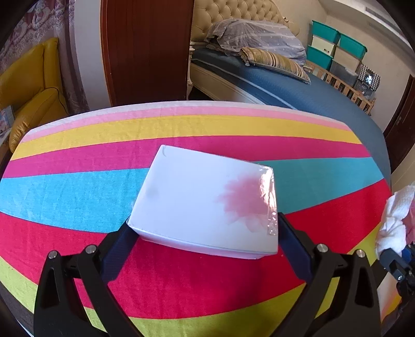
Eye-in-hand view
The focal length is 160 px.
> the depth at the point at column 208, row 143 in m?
Somewhere near 0.177 metres.
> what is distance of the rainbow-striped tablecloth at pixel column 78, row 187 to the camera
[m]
The depth is 0.121 metres.
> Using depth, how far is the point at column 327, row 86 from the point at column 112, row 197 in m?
Around 2.099 metres, point to point.
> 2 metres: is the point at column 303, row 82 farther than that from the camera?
no
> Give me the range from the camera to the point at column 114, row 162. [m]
It's 0.145 metres away.
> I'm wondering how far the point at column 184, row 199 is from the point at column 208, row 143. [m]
Approximately 0.096 metres.
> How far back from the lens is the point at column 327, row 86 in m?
Approximately 1.257 metres.
